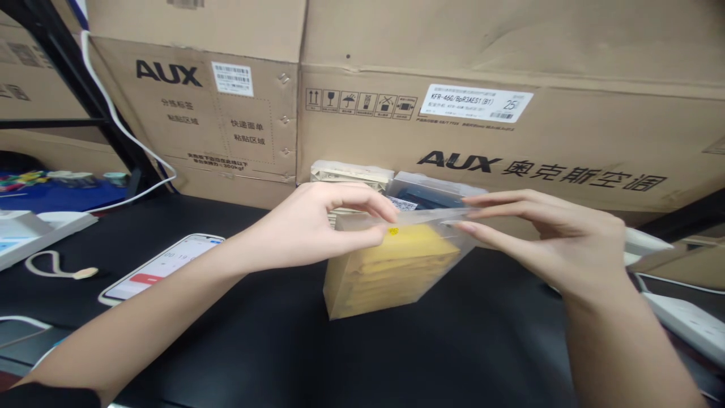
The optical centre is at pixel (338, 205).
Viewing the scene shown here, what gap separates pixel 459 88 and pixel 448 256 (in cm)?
31.1

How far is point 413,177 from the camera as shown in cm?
31.1

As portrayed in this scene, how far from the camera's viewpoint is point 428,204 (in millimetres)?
314

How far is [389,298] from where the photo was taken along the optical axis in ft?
0.795

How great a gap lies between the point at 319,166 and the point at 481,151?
0.918 feet

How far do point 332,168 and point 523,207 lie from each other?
262mm

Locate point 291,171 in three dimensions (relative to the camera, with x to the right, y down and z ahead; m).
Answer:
(-0.106, -0.100, 0.399)

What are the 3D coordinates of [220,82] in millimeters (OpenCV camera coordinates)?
(-200, -274, 302)

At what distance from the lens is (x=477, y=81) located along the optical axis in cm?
25.4

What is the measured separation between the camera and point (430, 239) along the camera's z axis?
0.171m

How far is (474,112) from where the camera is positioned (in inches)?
10.76

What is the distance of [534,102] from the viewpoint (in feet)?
0.844

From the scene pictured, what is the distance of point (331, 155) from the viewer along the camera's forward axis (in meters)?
0.361

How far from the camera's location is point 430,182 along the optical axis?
29.7 centimetres

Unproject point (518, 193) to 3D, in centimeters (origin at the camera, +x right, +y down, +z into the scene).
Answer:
(16.3, -1.3, 16.2)
